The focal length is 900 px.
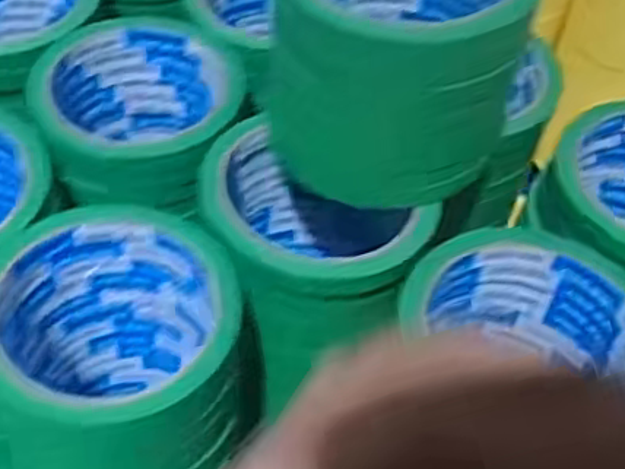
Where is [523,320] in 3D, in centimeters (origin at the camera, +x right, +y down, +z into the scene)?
(8.5, 3.5, 37.2)

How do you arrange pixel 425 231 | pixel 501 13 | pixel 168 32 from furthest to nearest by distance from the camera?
pixel 168 32 → pixel 425 231 → pixel 501 13

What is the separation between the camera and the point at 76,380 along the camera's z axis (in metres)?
0.39

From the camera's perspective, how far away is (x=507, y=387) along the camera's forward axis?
185mm

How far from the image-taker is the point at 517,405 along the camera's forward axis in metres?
0.18

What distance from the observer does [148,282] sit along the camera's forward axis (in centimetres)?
35.9

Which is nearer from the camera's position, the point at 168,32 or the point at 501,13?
the point at 501,13

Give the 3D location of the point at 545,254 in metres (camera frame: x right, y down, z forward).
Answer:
(0.088, 0.008, 0.349)

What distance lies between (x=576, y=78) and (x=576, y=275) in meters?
0.41

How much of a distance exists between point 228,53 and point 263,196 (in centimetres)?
6.6

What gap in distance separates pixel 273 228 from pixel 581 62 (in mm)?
377

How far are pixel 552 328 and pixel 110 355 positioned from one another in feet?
0.62

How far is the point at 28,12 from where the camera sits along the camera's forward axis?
1.578ft

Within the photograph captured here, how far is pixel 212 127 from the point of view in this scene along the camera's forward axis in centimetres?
37.8

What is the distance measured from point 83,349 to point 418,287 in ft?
0.50

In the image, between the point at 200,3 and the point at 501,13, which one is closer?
the point at 501,13

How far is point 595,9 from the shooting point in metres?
0.67

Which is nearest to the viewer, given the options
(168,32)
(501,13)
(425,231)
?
(501,13)

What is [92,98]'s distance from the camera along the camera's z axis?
0.43 m

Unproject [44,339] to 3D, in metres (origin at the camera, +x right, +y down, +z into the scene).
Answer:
(-0.109, 0.043, 0.358)

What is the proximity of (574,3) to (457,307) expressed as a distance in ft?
1.31

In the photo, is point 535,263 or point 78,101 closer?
point 535,263

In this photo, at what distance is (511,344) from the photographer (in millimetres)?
378
